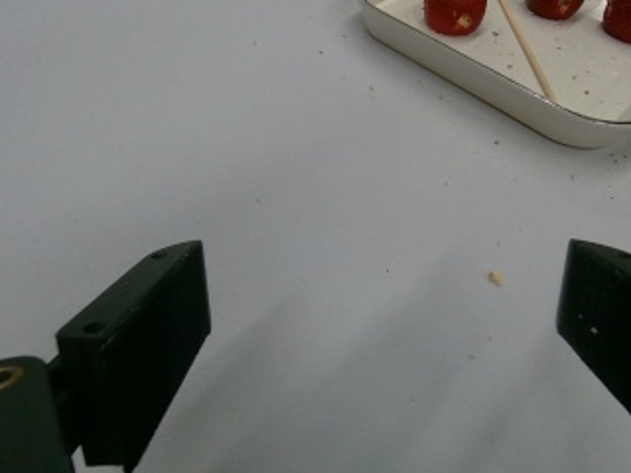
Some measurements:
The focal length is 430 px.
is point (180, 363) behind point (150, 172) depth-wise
no
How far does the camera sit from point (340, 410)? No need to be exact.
11 centimetres
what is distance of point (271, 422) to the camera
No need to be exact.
11 centimetres
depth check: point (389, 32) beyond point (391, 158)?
yes
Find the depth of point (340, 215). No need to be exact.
15 centimetres
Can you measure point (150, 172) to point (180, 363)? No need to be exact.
10 centimetres
